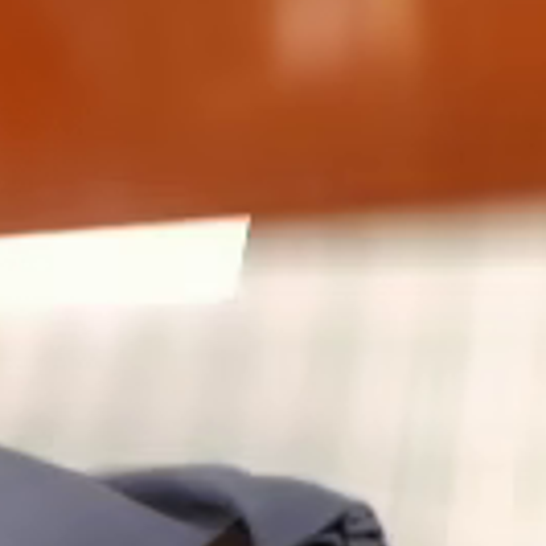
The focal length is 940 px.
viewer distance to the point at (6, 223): 80.3 centimetres
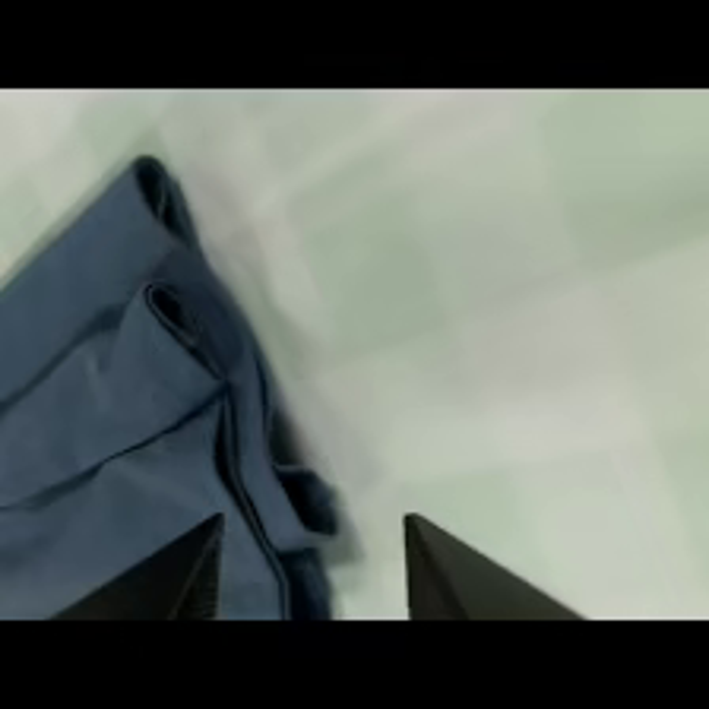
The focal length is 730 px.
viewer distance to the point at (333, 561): 26.9 centimetres
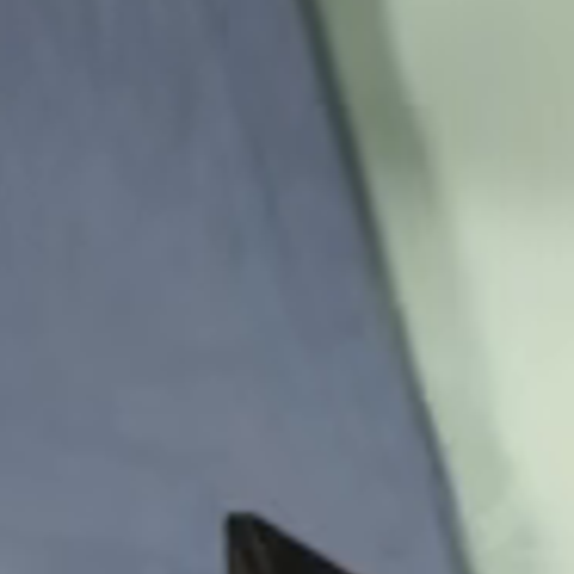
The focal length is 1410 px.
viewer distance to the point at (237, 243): 23.0 centimetres
